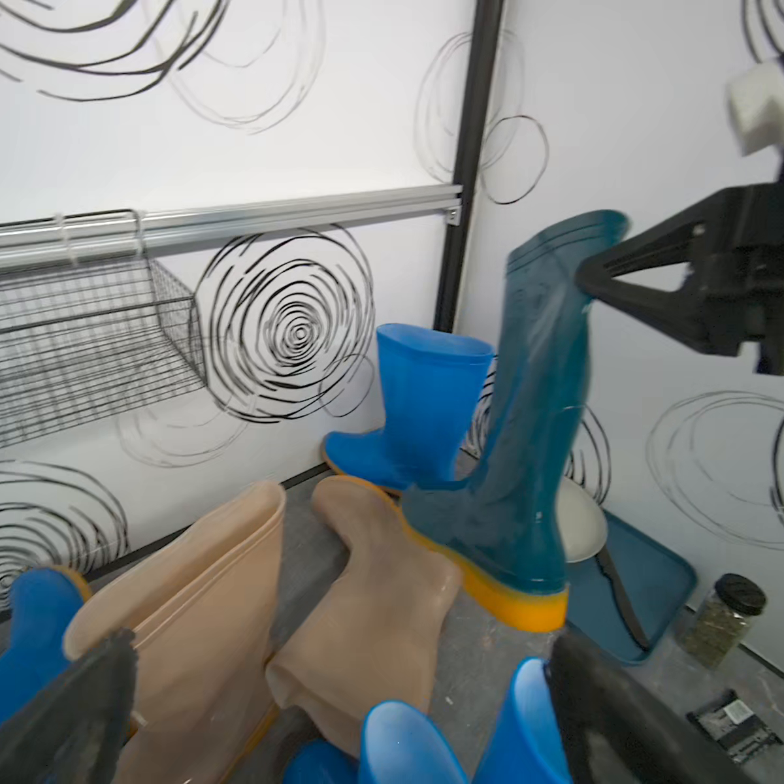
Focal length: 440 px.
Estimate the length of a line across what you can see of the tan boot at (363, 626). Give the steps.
Physical size ≈ 26.9 cm
Opposite edges: (332, 743), (395, 506)
Size in pixels = √((395 − 332)² + (743 − 506)²) = 245 px
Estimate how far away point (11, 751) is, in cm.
6.2
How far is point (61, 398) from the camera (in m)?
0.533
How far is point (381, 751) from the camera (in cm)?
21.2
